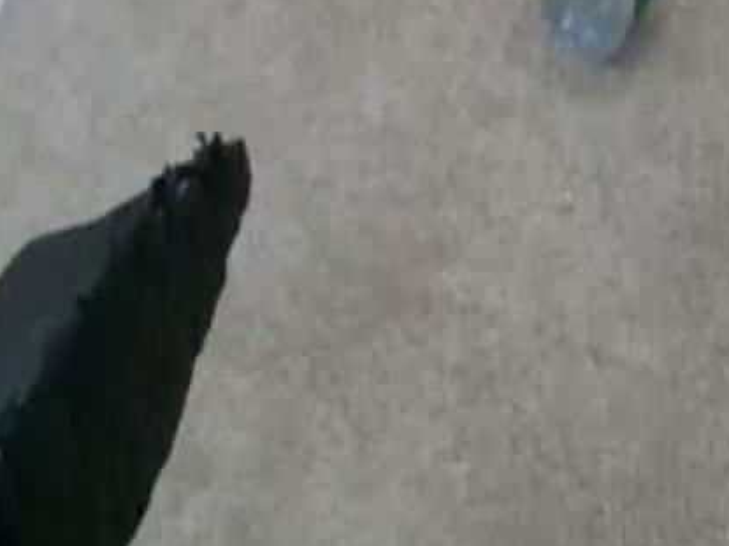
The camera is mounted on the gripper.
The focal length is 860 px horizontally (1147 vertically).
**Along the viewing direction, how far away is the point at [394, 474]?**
35.5 centimetres

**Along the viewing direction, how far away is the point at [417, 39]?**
50.8 centimetres

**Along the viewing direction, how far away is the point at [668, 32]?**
49.1 centimetres

